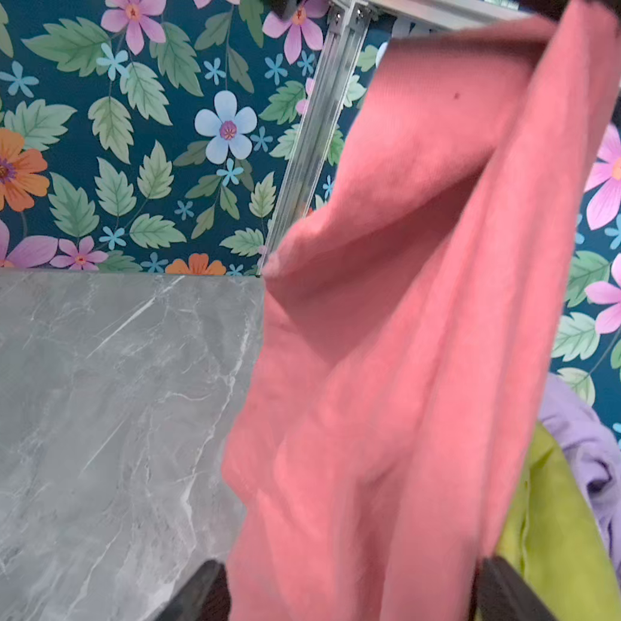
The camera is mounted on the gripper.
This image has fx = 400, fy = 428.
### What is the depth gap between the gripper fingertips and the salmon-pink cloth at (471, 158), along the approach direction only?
60mm

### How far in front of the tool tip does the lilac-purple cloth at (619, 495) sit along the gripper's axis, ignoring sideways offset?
112mm

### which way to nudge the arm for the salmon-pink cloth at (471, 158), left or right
right

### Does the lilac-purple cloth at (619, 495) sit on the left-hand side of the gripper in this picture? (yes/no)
no

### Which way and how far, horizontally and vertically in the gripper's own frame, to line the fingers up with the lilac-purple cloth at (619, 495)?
right 160mm / down 93mm

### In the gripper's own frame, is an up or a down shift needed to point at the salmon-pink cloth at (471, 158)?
up

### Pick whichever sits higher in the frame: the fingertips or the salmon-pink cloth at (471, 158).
the salmon-pink cloth at (471, 158)

